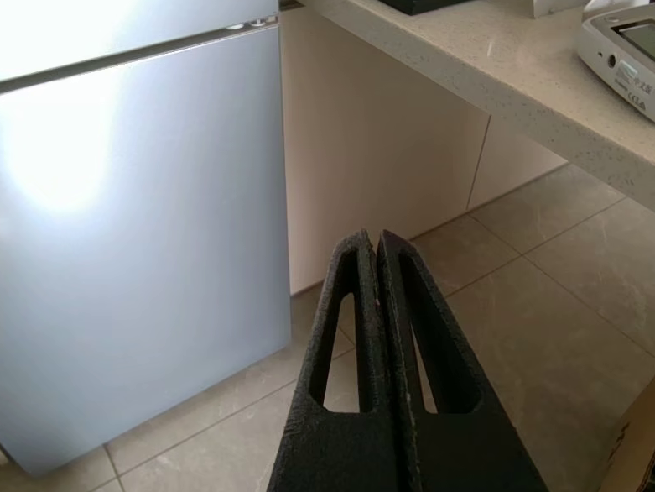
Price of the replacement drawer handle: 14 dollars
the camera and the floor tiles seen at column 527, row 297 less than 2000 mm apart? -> yes
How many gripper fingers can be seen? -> Two fingers
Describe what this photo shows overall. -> A black two-fingered gripper points into what looks like a kitchen, above a floor of beige tiles. A silvery fridge-like appliance stands on the left, next to pale panels under a speckled light countertop. A white device with a screen sits on the counter at the upper right, and part of a brown box shows at the lower right edge.
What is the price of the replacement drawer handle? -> The replacement drawer handle costs 14 dollars.
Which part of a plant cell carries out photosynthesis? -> The chloroplast
